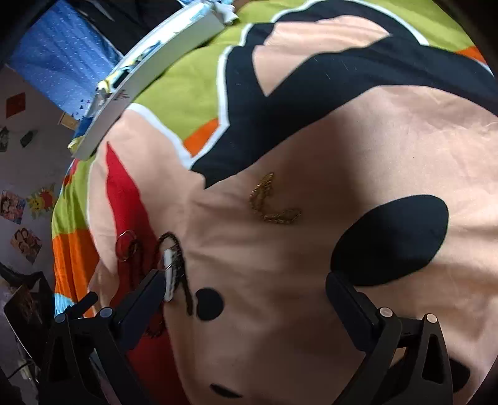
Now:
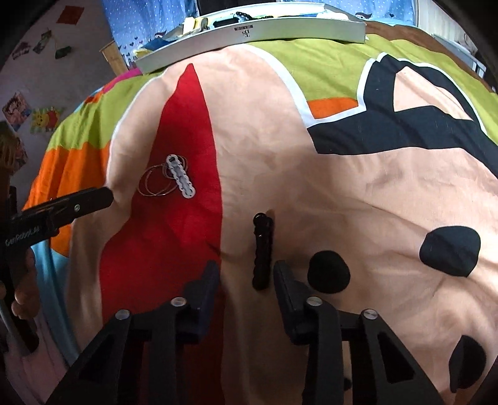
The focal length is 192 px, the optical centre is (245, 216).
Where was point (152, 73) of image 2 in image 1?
[91, 156]
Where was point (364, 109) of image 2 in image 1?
[228, 124]
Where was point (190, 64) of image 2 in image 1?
[108, 142]
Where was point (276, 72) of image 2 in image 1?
[155, 125]
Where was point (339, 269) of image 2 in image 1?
[216, 301]
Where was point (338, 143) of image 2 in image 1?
[219, 170]
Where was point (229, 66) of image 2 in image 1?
[129, 132]
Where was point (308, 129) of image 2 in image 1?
[192, 170]
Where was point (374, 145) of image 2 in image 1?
[252, 153]
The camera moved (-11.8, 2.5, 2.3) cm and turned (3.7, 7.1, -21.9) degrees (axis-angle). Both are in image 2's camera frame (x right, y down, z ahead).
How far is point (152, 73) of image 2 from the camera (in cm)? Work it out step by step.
In image 1: (91, 156)
Lens distortion: too large to triangulate
Estimated depth: about 22.5 cm
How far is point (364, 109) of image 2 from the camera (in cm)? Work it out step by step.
In image 1: (228, 124)
Lens distortion: too large to triangulate
Estimated depth: about 13.7 cm
